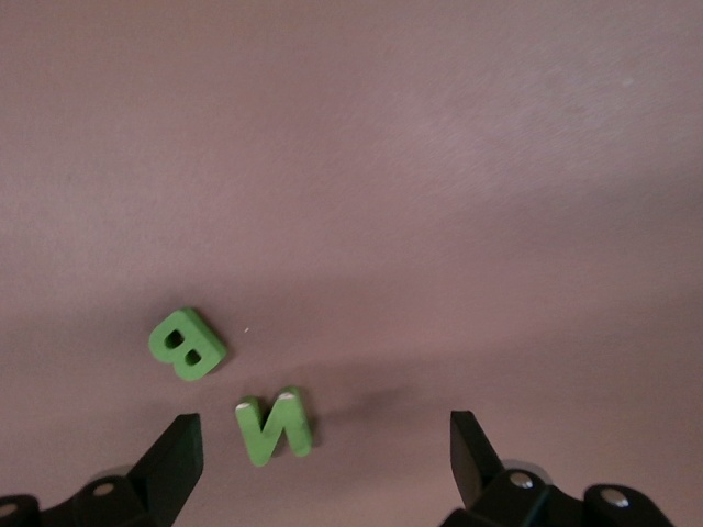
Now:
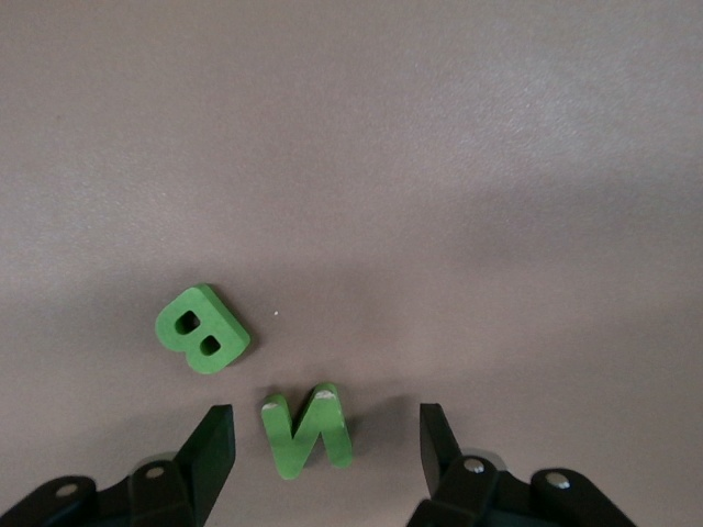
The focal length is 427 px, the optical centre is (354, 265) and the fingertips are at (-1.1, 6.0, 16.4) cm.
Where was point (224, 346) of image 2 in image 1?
[204, 358]
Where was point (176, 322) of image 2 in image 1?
[165, 339]
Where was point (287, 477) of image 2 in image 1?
[258, 464]
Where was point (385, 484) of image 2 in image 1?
[350, 469]
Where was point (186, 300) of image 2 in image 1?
[172, 321]
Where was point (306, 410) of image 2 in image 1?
[271, 408]
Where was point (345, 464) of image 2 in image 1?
[305, 454]
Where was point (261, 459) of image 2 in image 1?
[237, 449]
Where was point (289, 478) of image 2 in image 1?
[260, 465]
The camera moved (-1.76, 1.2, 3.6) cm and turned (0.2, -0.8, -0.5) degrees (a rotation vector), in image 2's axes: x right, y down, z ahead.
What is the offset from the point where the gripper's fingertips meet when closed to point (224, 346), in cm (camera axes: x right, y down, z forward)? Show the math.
Match in image 1: (204, 358)
Lens distortion: small
With the camera's turn undone = (204, 358) rotated by (-0.2, 0.8, 0.5) degrees = (210, 358)
Disparity in x = 210 - 224 = -14 px
Pixels from centre = 210 - 354 = -144 px
Depth = (focal length × move right - pixels from centre × move ahead) / disparity = (427 × (-1.76) - (-144) × 3.6) / (-14) = (-751.52 - (-518.4)) / (-14) = -233.12 / (-14) = 16.7 cm
Right of the camera = (x - centre x) × depth / focal length = (224 - 354) × 16.7 / 427 = -5.1 cm
Down from the camera = (y - centre y) × depth / focal length = (346 - 265) × 16.7 / 427 = 3.2 cm
Offset = (right, down, depth) - fingertips = (-5.1, 3.2, 16.7) - (-1.1, 6.0, 16.4) = (-4.0, -2.8, 0.3) cm
Would closing now pinch that exact spot? no
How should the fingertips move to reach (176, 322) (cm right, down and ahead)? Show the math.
Match in image 1: (165, 339)
Lens distortion: small
With the camera's turn undone = (165, 339) rotated by (-0.2, 0.8, 0.5) degrees = (171, 338)
Disparity in y = 338 - 322 = 16 px
Pixels from centre = 338 - 265 = 73 px
Depth = (focal length × move down - pixels from centre × move ahead) / disparity = (427 × 1.2 - 73 × 3.6) / 16 = (512.4 - 262.8) / 16 = 249.6 / 16 = 15.6 cm
Right of the camera = (x - centre x) × depth / focal length = (176 - 354) × 15.6 / 427 = -6.5 cm
Down from the camera = (y - centre y) × depth / focal length = (322 - 265) × 15.6 / 427 = 2.1 cm
Offset = (right, down, depth) - fingertips = (-6.5, 2.1, 15.6) - (-1.1, 6.0, 16.4) = (-5.4, -3.9, -0.8) cm
Would closing now pinch that exact spot? no
